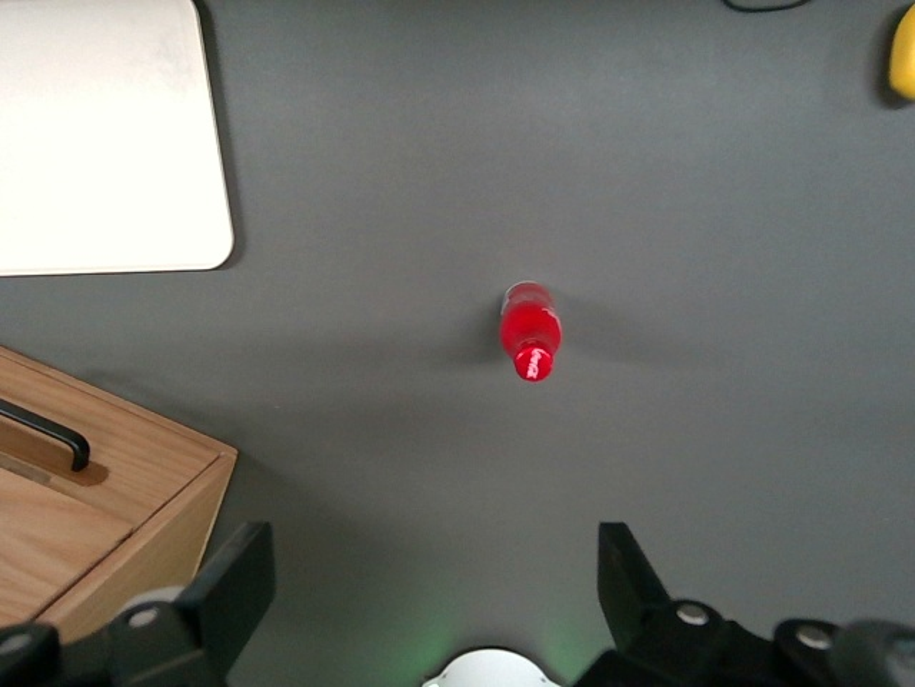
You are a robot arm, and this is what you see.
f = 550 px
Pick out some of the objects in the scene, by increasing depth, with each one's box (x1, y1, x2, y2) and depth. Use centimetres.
red plastic bottle: [500, 282, 562, 382], 42.5 cm
wooden drawer box: [0, 348, 237, 641], 44.0 cm
white rectangular board: [0, 0, 233, 275], 56.2 cm

